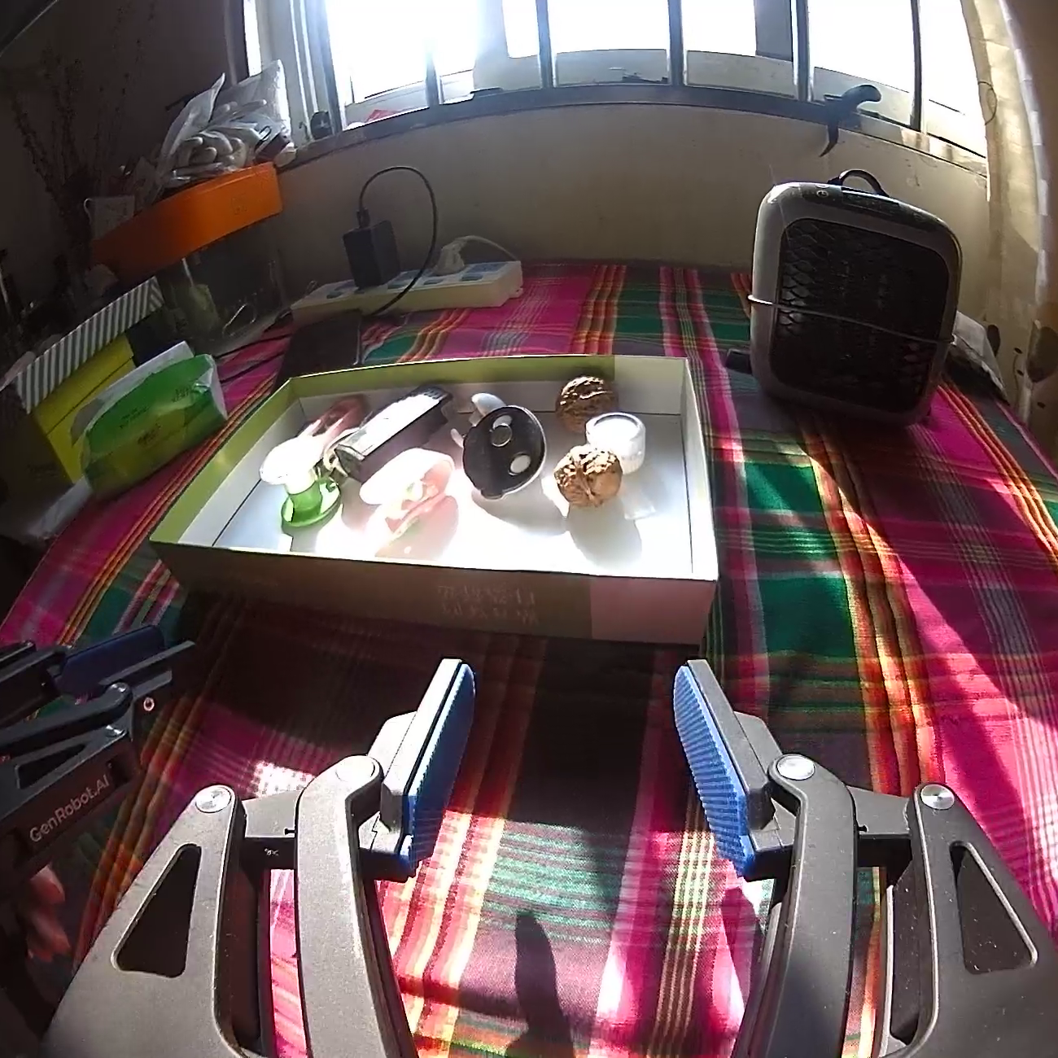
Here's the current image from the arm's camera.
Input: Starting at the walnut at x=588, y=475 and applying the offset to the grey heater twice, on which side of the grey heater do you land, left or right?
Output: right
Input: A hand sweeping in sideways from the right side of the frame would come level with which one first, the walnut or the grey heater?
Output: the grey heater
